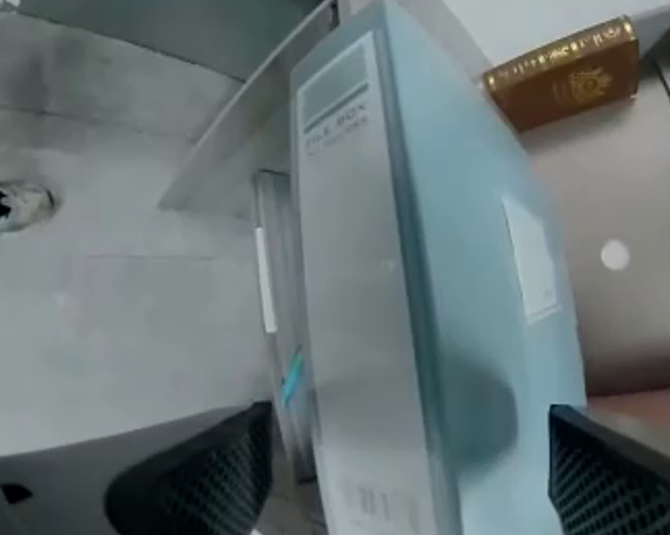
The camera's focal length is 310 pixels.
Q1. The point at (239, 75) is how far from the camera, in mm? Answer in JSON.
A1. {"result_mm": 609}

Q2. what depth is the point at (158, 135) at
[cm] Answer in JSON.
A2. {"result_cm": 74.3}

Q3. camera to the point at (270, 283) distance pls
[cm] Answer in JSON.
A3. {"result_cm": 59.7}

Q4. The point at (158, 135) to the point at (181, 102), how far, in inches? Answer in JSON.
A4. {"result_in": 5.7}

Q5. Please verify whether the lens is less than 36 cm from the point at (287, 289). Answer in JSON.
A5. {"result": false}

